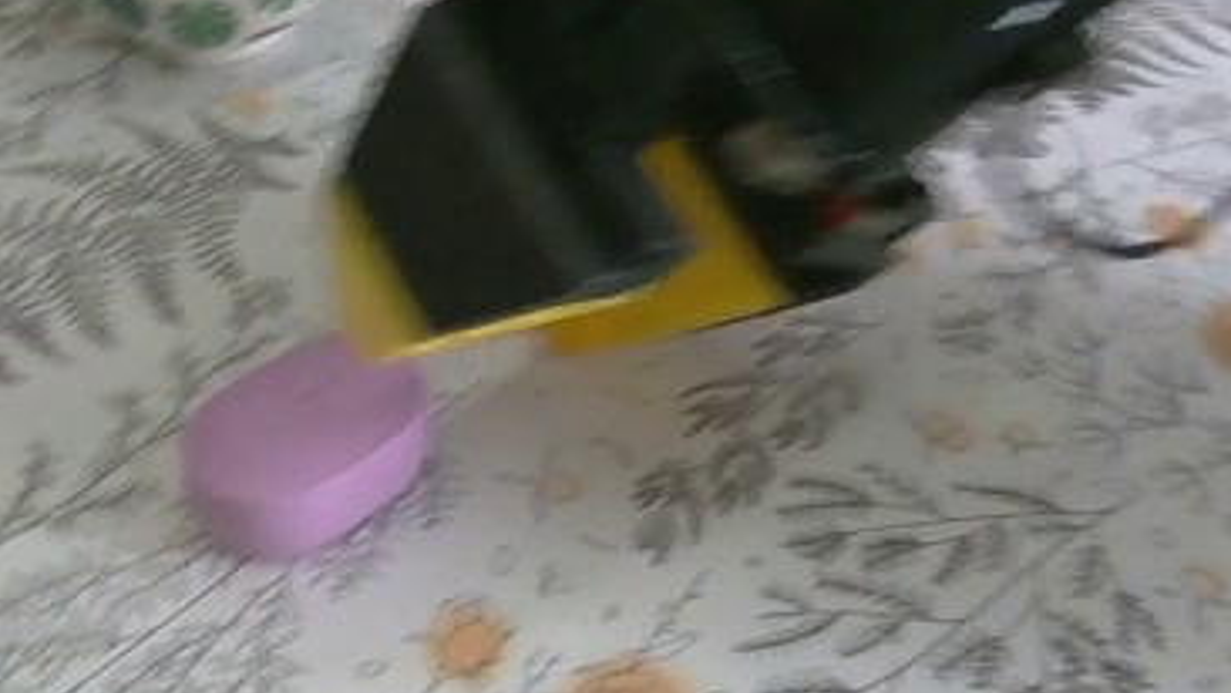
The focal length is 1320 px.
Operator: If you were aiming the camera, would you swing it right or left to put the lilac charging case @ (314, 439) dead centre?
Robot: left
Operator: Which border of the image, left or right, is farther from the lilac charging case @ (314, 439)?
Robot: right
